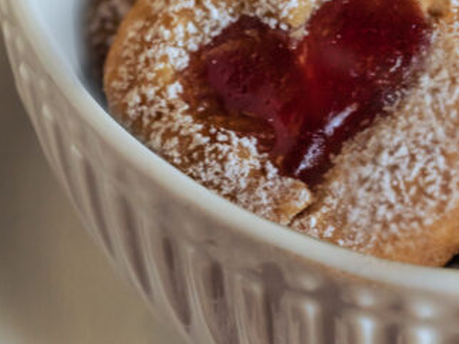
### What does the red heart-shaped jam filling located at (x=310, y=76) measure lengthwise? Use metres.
0.028 metres.

